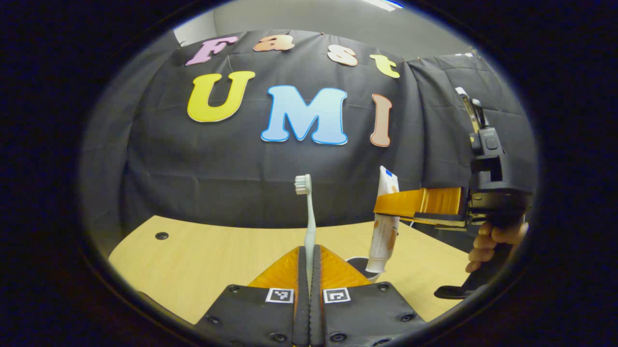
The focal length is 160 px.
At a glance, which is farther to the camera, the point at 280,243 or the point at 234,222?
the point at 234,222

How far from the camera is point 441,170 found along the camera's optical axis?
69.0 centimetres

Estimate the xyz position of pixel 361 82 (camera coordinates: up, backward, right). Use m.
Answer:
(0.651, -0.720, 0.317)

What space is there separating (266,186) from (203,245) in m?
0.418

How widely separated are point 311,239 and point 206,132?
0.737 metres

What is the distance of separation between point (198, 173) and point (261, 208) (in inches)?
14.67

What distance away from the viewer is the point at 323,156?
74.6 centimetres

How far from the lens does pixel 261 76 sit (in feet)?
2.003

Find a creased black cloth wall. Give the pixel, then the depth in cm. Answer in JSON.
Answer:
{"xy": [192, 159], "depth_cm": 58.1}

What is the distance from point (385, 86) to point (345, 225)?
0.999m

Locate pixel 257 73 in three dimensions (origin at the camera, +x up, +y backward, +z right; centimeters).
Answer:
(63.1, -60.1, -27.4)

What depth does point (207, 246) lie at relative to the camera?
407 millimetres

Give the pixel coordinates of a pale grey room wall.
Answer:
[309, 19]

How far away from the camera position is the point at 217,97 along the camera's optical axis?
0.581 metres

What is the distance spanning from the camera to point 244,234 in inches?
21.81

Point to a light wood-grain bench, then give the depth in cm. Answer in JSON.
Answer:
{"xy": [203, 260], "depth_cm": 32.3}

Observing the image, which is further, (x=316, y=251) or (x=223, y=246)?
(x=223, y=246)

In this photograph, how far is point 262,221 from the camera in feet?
2.399

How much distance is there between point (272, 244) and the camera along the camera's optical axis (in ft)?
1.676
